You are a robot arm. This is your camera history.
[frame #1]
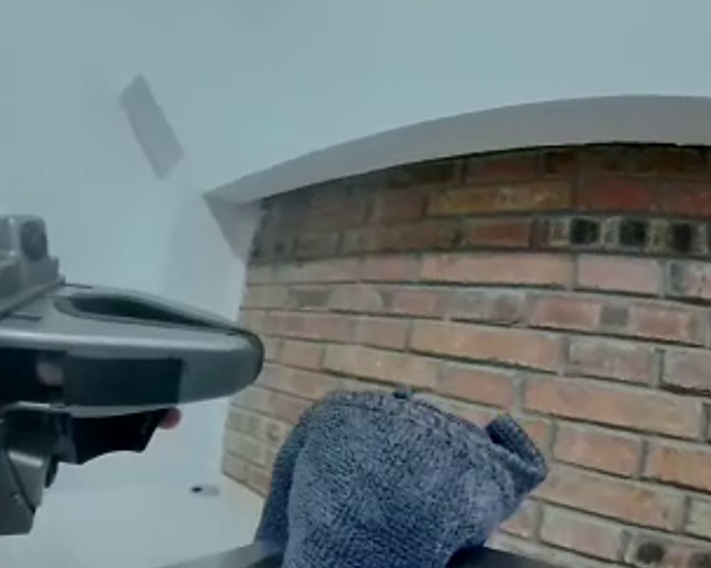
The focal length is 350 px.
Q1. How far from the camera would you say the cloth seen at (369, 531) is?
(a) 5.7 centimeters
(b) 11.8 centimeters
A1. a

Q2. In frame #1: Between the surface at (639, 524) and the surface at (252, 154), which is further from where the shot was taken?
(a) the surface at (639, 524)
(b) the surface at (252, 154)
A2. b

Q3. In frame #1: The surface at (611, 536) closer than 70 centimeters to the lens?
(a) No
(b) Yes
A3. b

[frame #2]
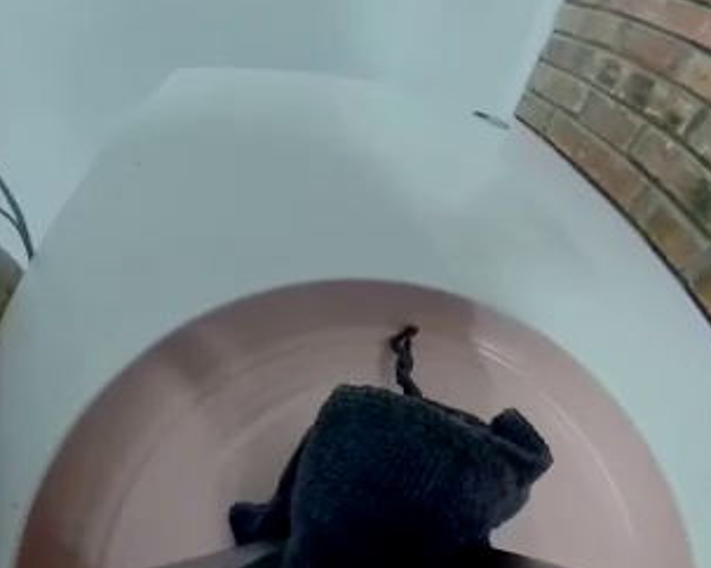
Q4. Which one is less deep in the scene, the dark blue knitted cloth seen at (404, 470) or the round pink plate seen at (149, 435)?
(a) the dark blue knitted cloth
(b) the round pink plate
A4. a

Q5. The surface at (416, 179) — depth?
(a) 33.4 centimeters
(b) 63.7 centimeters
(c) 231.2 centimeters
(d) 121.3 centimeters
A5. a

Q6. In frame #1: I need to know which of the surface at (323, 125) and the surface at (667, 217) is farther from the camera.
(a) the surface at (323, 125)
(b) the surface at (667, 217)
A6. a

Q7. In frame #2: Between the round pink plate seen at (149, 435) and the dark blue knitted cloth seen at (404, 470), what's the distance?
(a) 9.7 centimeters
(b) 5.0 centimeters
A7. a

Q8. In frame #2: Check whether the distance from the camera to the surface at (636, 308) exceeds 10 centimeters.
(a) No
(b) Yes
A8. b

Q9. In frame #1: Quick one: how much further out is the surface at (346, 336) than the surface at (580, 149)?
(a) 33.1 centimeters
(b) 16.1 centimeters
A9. b

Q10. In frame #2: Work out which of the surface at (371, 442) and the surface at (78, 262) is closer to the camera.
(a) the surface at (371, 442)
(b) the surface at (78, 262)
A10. a

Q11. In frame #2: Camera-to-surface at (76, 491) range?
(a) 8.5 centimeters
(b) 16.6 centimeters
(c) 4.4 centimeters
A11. a

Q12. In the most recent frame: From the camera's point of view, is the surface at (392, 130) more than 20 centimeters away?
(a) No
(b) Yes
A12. b

